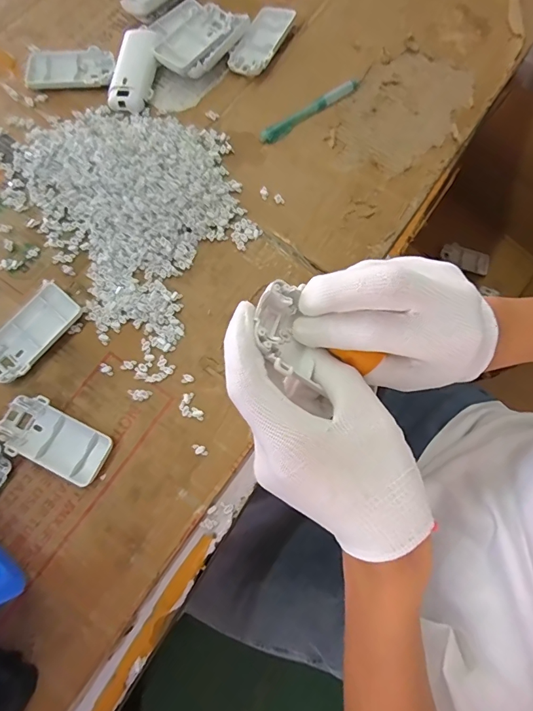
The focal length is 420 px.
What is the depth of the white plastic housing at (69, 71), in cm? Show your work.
Edges: (25, 70), (114, 67)
Real span across the line of sight ≈ 10.0 cm
Apparent span = sqrt((114 - 25)^2 + (70 - 67)^2) = 89 px
Depth = focal length * real span / apparent span = 420 * 10.0 / 89 = 47.2 cm
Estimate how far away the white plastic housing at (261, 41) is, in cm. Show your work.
Edges: (283, 8), (239, 74)
Real span across the line of sight ≈ 9.1 cm
Apparent span = sqrt((283 - 239)^2 + (74 - 8)^2) = 79 px
Depth = focal length * real span / apparent span = 420 * 9.1 / 79 = 48.4 cm
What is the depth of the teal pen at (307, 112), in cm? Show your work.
Edges: (260, 141), (359, 83)
Real span across the line of sight ≈ 12.3 cm
Apparent span = sqrt((359 - 260)^2 + (141 - 83)^2) = 115 px
Depth = focal length * real span / apparent span = 420 * 12.3 / 115 = 44.9 cm
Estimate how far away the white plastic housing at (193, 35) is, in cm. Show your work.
Edges: (219, 7), (161, 65)
Real span across the line of sight ≈ 9.2 cm
Apparent span = sqrt((219 - 161)^2 + (65 - 7)^2) = 82 px
Depth = focal length * real span / apparent span = 420 * 9.2 / 82 = 47.1 cm
